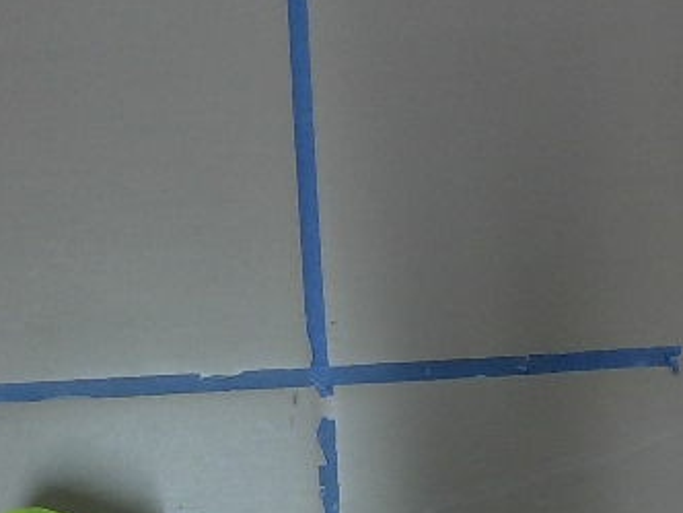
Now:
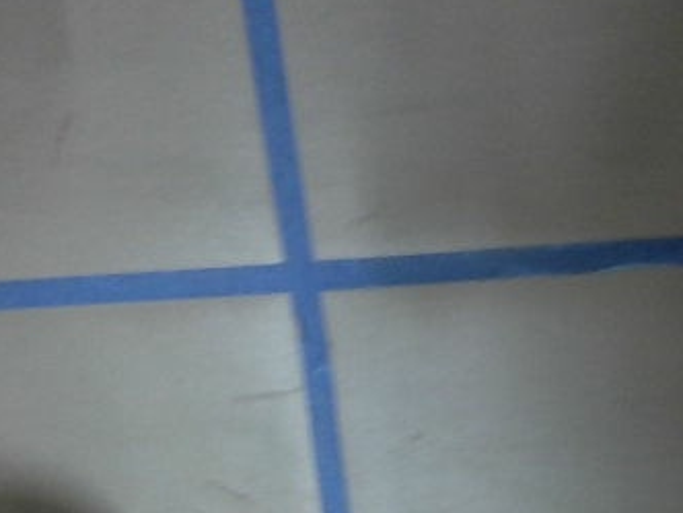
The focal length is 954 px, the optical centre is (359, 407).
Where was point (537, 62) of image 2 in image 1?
[5, 283]
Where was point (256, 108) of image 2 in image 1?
out of view
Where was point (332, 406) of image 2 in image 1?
out of view
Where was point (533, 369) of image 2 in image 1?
[12, 463]
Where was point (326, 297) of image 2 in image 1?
out of view
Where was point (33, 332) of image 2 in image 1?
out of view
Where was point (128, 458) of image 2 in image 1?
out of view
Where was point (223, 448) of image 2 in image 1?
out of view
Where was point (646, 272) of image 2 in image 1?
[74, 403]
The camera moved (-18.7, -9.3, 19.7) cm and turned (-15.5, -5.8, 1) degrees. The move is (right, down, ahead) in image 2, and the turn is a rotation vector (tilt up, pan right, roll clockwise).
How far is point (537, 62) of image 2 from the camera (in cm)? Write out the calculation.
In image 1: (5, 283)
Lens distortion: small
Corrected for the turn = (5, 283) rotated by (15.5, 5.8, -1) degrees = (86, 19)
Disparity in x = 86 - 537 = -451 px
Pixels from centre = 86 - 359 = -273 px
Depth = (focal length * move right - pixels from centre * move ahead) / disparity = (954 * (-18.7) - (-273) * 19.7) / (-451) = (-17839.8 - (-5378.1)) / (-451) = -12461.7 / (-451) = 27.6 cm
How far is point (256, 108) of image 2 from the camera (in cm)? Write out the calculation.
In image 1: out of view, so can't triangulate
Depth ≈ 28.9 cm
